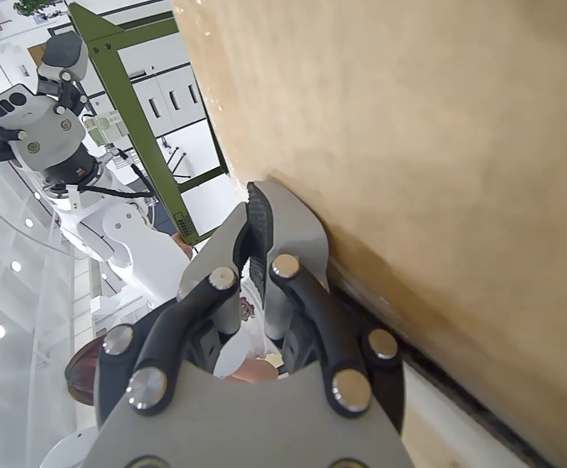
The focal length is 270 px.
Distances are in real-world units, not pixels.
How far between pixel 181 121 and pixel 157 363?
72.19 inches

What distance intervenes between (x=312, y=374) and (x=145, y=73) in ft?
5.75

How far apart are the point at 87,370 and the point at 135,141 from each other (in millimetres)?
592

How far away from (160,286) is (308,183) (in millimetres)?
351

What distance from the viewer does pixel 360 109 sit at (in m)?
0.07

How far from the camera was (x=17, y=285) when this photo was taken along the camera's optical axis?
443.5cm

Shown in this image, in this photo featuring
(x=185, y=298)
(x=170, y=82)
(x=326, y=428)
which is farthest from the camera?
(x=170, y=82)

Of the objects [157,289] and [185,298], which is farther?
[157,289]

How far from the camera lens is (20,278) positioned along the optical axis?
456.9 centimetres

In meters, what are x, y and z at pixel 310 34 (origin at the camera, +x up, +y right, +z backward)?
(0.051, 0.007, -0.064)

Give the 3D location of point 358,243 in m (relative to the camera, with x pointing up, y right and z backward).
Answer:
(-0.003, 0.024, -0.092)

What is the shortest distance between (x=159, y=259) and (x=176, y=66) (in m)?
1.52

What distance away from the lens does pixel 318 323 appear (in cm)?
7.6

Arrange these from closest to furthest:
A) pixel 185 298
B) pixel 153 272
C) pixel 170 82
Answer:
pixel 185 298, pixel 153 272, pixel 170 82

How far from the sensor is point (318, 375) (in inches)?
2.64

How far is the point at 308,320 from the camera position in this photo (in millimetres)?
79

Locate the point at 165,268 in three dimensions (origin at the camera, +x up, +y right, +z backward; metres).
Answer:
(-0.051, -0.173, -0.379)

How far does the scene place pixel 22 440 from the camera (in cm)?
347.0

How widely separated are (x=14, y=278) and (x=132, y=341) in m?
6.64

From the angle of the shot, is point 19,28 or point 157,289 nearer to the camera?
point 157,289

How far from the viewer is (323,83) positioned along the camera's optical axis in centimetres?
7.0

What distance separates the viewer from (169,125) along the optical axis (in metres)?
1.58

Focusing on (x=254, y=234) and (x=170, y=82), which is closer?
(x=254, y=234)
